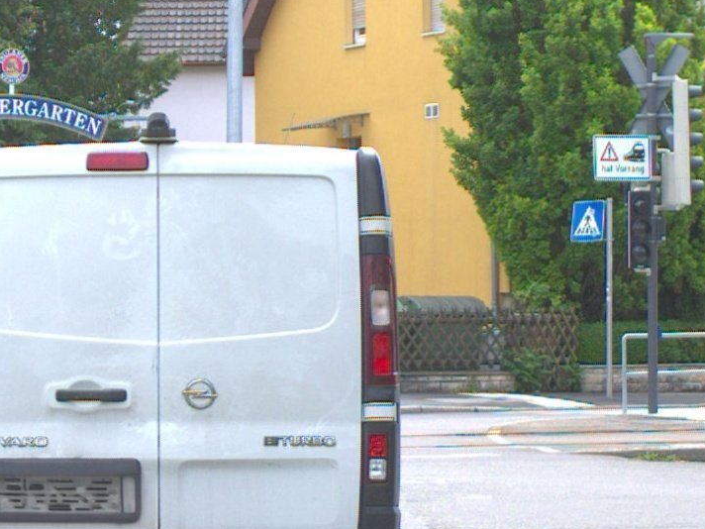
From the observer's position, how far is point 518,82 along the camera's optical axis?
172 ft

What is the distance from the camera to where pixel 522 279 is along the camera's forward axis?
54.2m

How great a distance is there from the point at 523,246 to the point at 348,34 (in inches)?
292

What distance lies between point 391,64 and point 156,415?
46.2m

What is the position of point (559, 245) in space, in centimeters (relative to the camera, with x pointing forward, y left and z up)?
(5222, -316, 30)

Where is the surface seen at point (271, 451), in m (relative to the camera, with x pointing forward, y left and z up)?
(12.38, 0.29, -0.68)

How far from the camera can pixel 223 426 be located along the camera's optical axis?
1237 cm

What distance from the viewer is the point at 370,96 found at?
5902 centimetres

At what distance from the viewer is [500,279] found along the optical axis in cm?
5495

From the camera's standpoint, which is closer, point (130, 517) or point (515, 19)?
point (130, 517)

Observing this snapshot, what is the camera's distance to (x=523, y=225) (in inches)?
2069

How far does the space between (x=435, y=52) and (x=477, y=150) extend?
216 cm

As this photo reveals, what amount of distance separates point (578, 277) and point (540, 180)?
1608 millimetres

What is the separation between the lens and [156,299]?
12.4m

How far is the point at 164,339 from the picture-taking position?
1239 centimetres

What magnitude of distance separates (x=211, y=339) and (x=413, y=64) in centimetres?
4544

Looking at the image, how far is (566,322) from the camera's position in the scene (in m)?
51.7

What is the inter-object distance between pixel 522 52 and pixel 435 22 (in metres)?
4.72

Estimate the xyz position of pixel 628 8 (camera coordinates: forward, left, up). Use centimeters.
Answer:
(5137, -413, 382)
